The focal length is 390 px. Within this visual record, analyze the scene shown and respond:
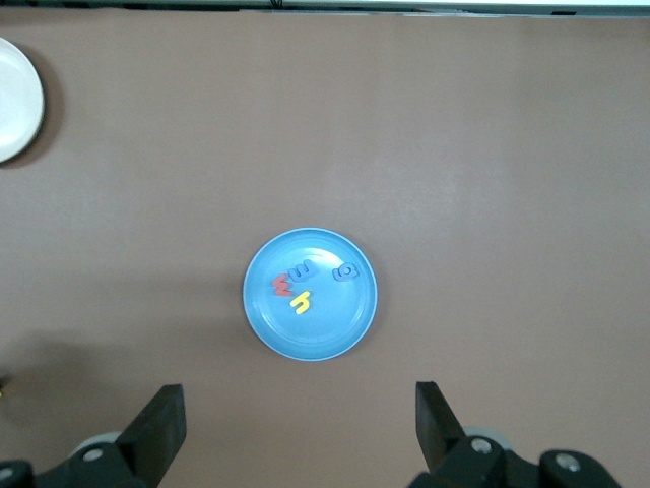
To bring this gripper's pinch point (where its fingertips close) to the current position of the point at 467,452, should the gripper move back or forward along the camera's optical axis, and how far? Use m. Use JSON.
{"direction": "back", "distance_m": 0.062}

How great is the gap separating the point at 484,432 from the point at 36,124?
831 millimetres

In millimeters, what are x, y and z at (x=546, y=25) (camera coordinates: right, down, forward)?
(330, -329, 584)

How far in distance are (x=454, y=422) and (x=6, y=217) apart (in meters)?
0.743

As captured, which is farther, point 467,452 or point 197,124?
point 197,124

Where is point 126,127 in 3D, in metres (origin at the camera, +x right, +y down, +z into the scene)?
(-0.311, -0.183, 0.605)

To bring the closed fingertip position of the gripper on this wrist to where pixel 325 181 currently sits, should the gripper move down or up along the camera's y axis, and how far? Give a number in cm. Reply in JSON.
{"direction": "up", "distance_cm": 15.7}

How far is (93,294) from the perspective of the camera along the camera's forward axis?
24.08 inches

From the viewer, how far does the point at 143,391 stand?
24.12 inches

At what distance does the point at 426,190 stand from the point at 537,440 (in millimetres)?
419

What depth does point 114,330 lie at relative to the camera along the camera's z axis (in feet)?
2.008

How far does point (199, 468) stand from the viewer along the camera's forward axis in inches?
24.12

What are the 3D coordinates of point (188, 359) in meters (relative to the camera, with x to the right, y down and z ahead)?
(-0.216, 0.177, 0.609)

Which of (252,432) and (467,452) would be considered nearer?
(467,452)

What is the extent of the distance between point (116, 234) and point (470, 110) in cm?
57.6

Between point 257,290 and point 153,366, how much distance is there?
208 millimetres

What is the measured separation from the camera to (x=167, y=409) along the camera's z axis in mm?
132

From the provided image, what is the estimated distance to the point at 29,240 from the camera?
2.013ft

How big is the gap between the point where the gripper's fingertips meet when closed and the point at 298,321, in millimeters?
437

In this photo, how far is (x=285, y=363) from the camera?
1.984 ft

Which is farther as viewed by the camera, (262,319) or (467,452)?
(262,319)

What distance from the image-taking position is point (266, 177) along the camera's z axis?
23.64 inches

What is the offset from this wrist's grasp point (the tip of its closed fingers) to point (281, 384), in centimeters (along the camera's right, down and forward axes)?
(-5.9, 15.5, 44.2)

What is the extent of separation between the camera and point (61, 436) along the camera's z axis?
0.619m

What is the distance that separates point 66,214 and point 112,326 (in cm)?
19.1
